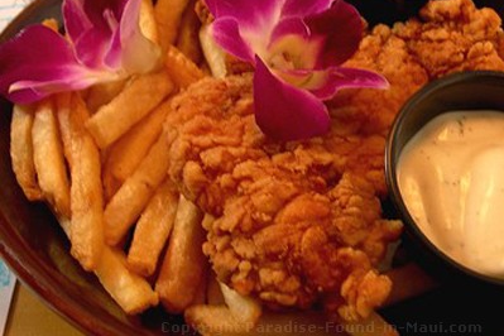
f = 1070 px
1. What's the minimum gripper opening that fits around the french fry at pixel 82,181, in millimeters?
10
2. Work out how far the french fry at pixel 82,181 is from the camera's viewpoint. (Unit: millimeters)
366
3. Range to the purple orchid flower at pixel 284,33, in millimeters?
375
